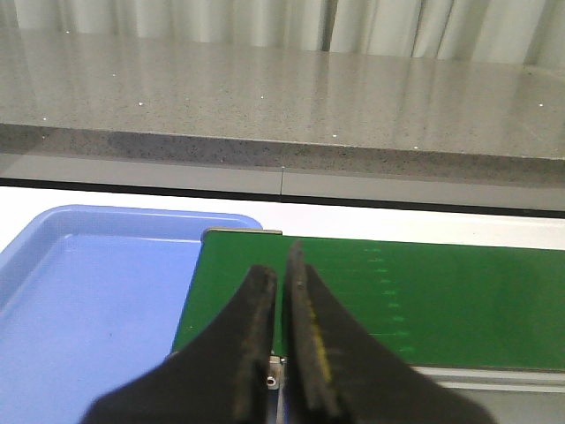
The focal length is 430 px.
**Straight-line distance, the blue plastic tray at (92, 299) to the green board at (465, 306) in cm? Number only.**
34.8

